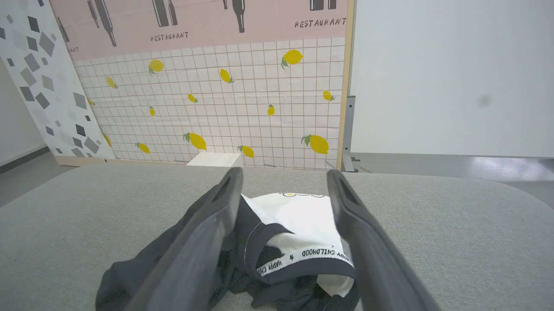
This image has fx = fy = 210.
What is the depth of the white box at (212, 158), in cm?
104.6
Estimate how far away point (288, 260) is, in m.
0.207
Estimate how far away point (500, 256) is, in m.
0.240
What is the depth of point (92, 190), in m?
0.433
